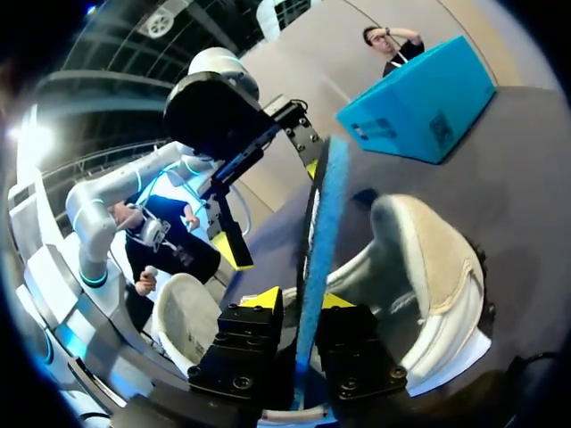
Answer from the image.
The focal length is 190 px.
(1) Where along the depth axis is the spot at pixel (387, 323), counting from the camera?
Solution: Approximately 136mm.
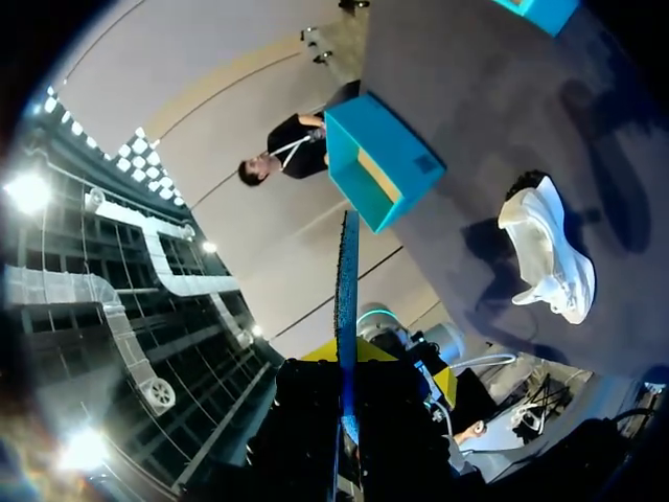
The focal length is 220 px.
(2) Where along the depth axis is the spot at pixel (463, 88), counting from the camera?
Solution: Approximately 257mm.
